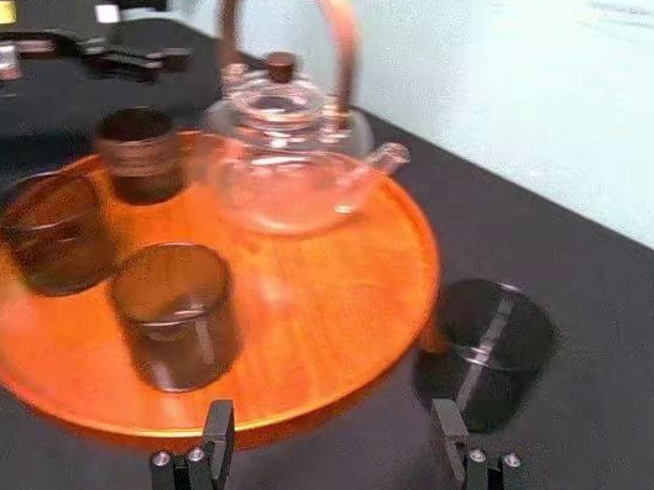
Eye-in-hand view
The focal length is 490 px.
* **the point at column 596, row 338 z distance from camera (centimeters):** 32.6
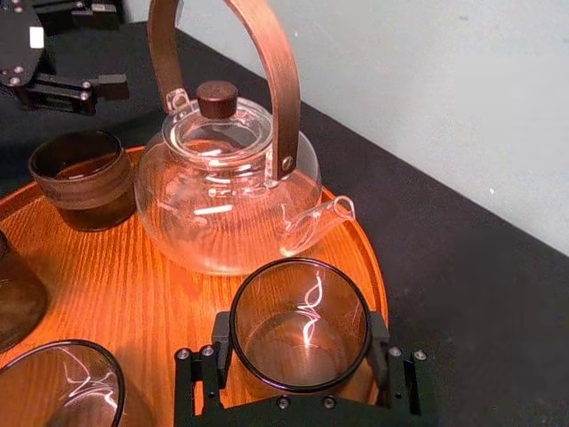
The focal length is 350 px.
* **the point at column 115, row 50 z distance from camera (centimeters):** 60.6
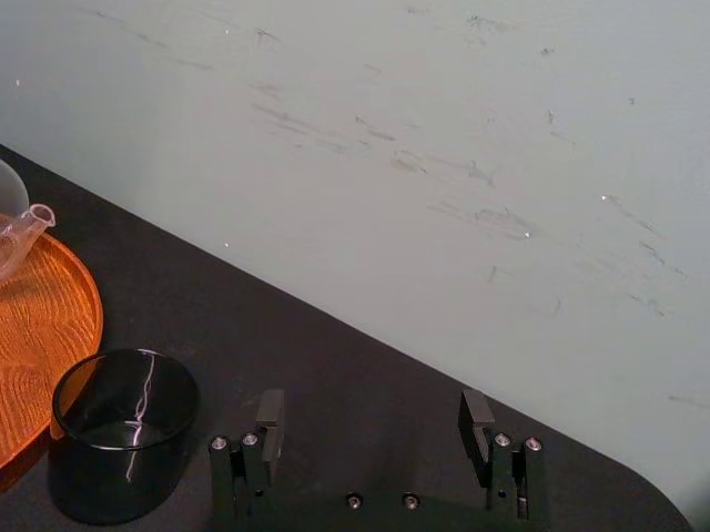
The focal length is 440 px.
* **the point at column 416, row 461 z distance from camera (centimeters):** 32.2
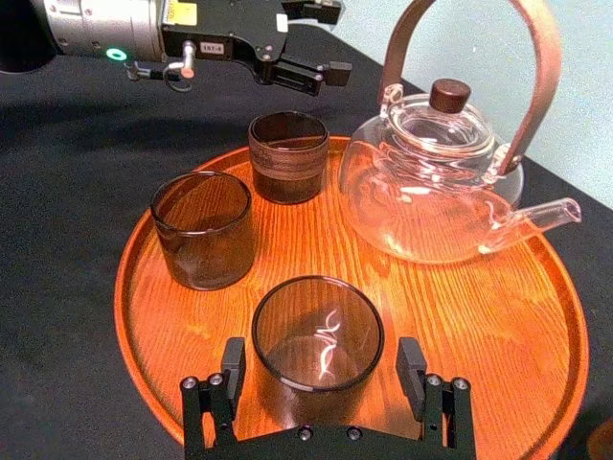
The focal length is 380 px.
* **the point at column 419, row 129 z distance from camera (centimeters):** 27.4
